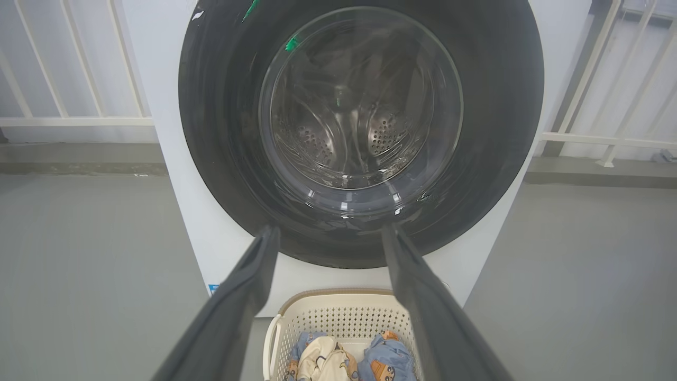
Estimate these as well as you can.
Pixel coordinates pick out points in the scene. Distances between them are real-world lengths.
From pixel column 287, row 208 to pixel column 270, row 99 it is 0.17 m.
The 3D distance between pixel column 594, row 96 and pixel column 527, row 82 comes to 1.26 m.
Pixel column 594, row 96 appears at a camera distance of 1.13 m.
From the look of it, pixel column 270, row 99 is 0.38 m from the camera.
